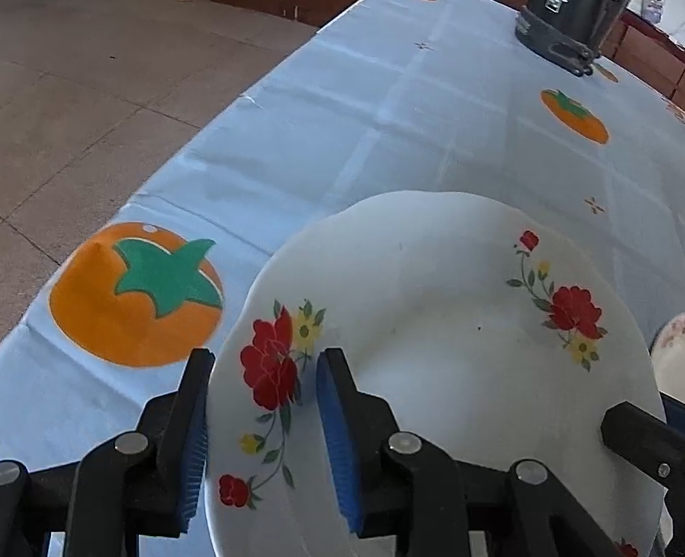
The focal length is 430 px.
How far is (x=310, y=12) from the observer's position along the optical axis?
2.163m

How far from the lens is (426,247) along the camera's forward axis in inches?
6.21

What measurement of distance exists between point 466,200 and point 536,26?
1.605 feet

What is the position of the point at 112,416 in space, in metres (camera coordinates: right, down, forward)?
(-0.092, 0.059, 0.153)

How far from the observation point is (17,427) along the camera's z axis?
0.449 ft

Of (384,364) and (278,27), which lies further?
(278,27)

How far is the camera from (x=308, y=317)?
0.129 metres

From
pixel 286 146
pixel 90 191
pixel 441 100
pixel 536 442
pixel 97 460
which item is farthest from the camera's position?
pixel 90 191

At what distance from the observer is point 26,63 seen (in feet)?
5.378

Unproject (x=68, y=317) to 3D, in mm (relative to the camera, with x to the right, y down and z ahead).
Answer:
(-127, 21, 172)

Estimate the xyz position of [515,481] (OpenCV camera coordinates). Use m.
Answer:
(0.035, 0.039, 0.071)

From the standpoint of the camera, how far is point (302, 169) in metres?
0.256

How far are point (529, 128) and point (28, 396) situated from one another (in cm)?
41.6

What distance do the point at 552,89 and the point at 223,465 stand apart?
50.4cm

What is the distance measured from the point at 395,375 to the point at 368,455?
69mm

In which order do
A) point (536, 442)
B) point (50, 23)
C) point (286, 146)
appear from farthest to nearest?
point (50, 23), point (286, 146), point (536, 442)

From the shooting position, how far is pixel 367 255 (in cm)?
14.7

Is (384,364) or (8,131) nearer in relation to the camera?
(384,364)

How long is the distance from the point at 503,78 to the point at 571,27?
0.187m

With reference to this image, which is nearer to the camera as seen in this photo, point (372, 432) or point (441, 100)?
point (372, 432)

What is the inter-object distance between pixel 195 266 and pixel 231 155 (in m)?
0.088

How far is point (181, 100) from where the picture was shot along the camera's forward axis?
1.618 metres

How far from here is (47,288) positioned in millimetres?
177
